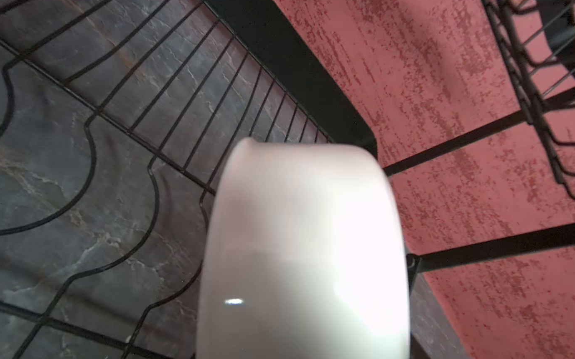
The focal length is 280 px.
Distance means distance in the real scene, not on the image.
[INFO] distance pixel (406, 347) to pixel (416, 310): 39cm
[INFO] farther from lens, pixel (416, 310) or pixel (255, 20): Pixel (416, 310)
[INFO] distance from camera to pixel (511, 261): 41cm
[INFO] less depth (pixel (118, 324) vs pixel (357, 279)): Pixel (357, 279)
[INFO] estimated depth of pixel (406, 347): 7cm
